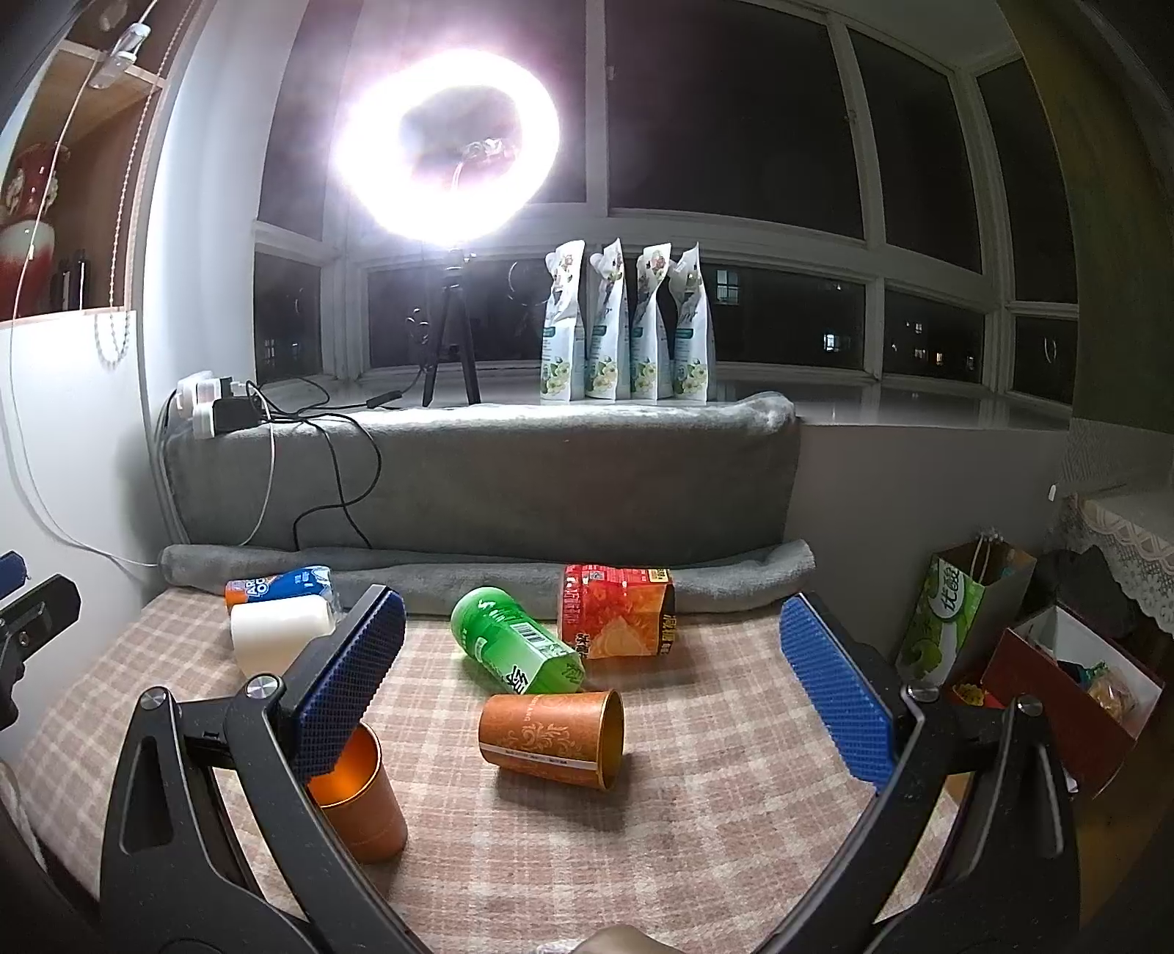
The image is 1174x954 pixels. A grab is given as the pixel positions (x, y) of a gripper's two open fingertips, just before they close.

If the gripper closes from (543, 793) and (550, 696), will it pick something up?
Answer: Yes

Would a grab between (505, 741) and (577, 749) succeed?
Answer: No

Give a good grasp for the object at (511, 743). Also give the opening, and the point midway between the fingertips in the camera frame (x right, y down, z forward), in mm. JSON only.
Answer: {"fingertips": [[474, 736], [610, 751]], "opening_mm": 90, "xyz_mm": [-31, 180, 248]}

